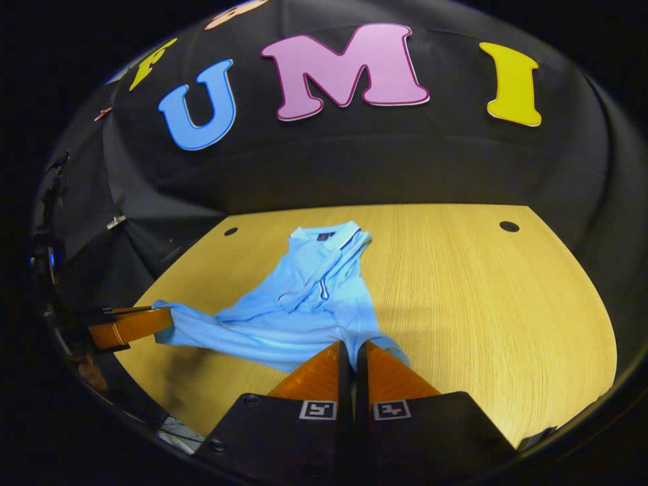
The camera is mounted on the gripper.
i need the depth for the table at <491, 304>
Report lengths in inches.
9.1
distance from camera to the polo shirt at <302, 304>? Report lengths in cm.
33.2
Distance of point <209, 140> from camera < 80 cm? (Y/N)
Y.
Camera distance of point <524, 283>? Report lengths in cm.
23.3
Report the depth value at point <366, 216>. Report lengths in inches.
22.6
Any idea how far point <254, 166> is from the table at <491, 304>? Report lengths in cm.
68.6
